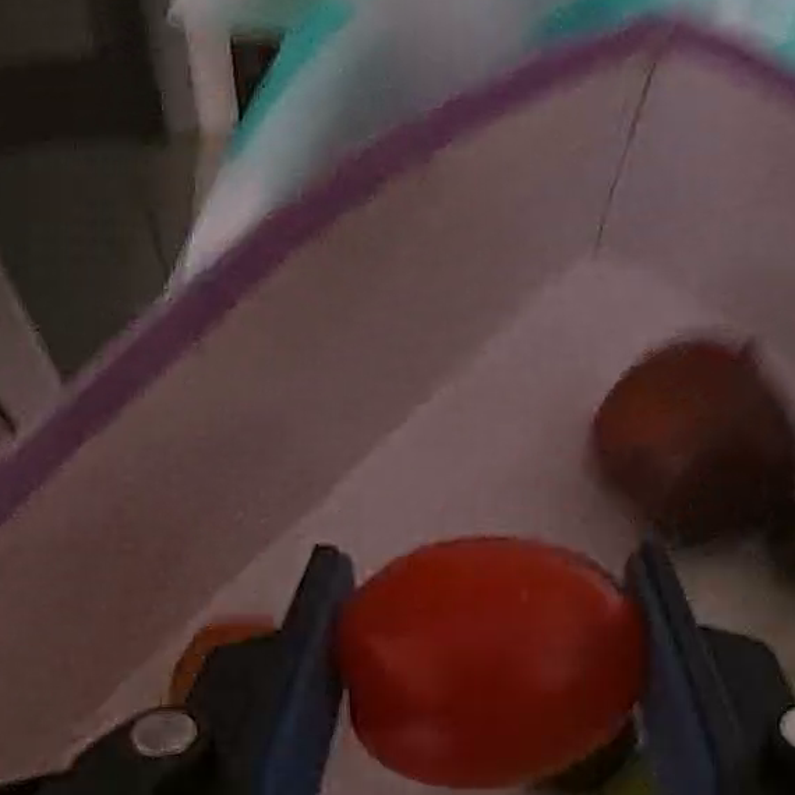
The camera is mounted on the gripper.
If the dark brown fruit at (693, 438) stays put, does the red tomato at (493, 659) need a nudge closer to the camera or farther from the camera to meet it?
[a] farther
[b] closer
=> [a] farther
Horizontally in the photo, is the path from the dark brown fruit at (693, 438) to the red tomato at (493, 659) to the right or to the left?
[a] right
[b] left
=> [b] left
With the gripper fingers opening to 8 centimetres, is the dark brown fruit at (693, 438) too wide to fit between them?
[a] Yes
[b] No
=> [b] No
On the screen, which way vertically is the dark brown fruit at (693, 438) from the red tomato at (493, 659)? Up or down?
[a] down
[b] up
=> [b] up
